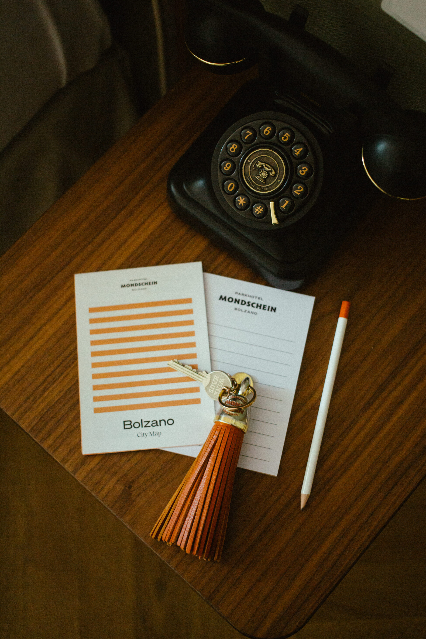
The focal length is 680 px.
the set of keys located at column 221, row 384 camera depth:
0.55 metres
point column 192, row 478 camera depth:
0.52 metres
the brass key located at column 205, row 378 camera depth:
0.55 metres
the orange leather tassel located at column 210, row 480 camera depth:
0.52 metres
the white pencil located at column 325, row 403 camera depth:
0.55 metres
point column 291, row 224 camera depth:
0.54 metres
